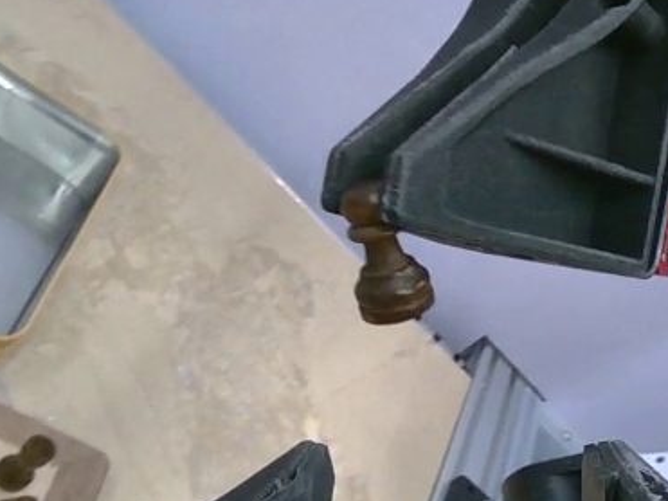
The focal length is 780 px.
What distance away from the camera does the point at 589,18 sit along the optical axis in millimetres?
173

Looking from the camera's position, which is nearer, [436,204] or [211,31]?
[436,204]

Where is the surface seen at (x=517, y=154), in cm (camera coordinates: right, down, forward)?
(4.0, -2.1, 16.8)

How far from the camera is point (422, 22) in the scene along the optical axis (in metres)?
0.674

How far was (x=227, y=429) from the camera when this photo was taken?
51.9 cm

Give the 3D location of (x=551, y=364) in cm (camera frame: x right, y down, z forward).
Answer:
(22.7, 11.8, 78.0)

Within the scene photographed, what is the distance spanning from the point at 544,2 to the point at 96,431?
1.191ft

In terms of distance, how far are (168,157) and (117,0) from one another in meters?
0.198

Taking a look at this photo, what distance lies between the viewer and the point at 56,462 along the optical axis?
408 mm

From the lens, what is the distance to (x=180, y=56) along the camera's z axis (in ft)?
2.526

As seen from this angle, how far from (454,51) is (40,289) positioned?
14.59 inches

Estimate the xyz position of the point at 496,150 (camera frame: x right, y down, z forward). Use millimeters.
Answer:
(34, -21, 163)

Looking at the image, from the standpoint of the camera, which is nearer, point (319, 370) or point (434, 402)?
point (319, 370)

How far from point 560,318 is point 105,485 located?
0.469 metres

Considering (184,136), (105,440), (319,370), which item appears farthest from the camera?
(184,136)

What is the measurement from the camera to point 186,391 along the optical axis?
0.520 meters

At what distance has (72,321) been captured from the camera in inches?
19.62

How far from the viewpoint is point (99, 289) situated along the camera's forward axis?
0.527 meters

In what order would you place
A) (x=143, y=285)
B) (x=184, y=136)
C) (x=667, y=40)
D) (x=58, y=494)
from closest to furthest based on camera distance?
1. (x=667, y=40)
2. (x=58, y=494)
3. (x=143, y=285)
4. (x=184, y=136)

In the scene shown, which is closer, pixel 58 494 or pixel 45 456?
pixel 45 456

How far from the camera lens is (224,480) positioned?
0.494 meters

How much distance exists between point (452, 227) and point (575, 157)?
0.042m

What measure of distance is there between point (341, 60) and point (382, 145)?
57.3 centimetres
